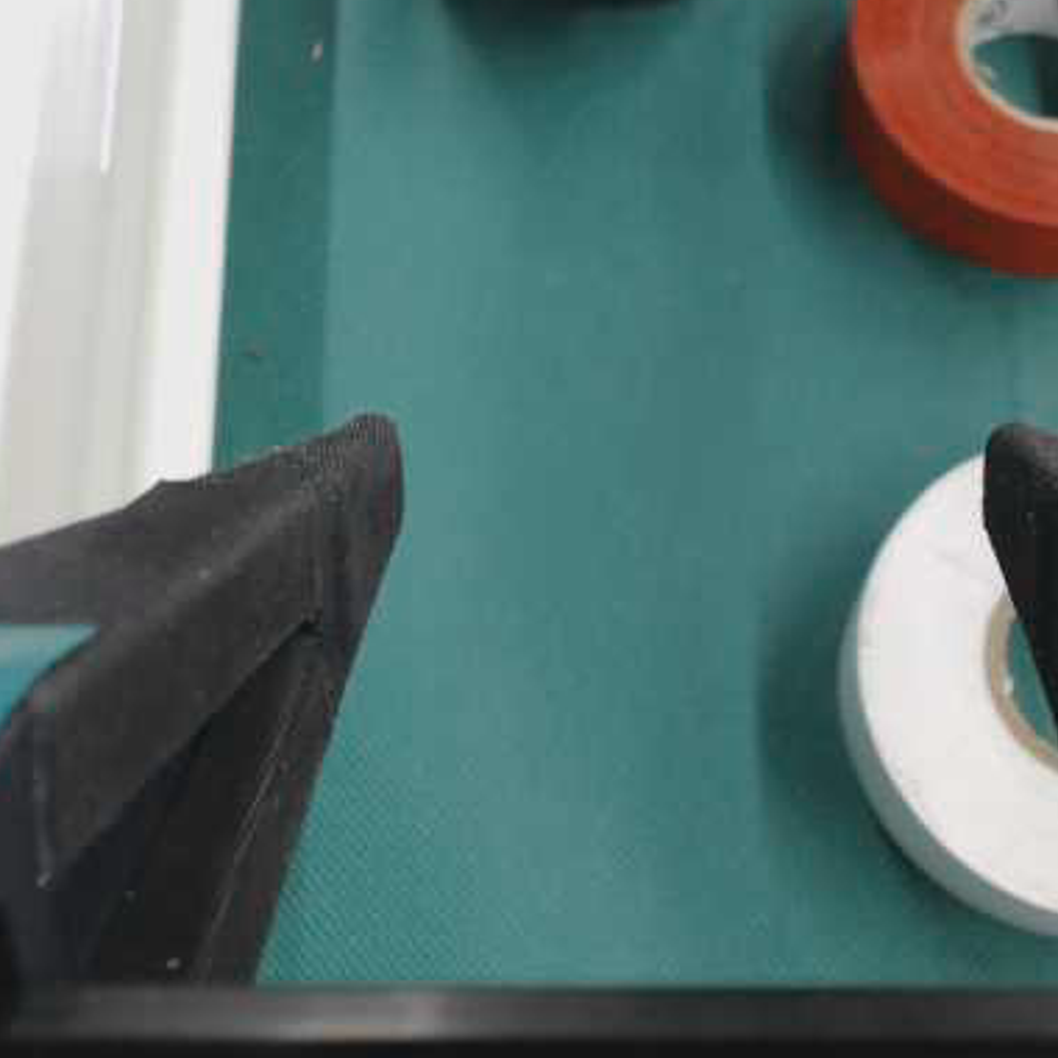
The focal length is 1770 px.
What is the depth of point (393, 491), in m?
0.16
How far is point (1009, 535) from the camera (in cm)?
16.5
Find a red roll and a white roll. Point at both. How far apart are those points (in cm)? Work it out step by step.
Red roll: at (1028, 193), depth ≈ 30.4 cm
White roll: at (967, 789), depth ≈ 26.0 cm
Gap across the image ≈ 9.4 cm
Depth gap = 30.4 - 26.0 = 4.4 cm
Straight-line distance = √(gap across the image² + depth gap²) = √(9.4² + 4.4²) = 10.4 cm
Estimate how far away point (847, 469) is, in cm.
30.2
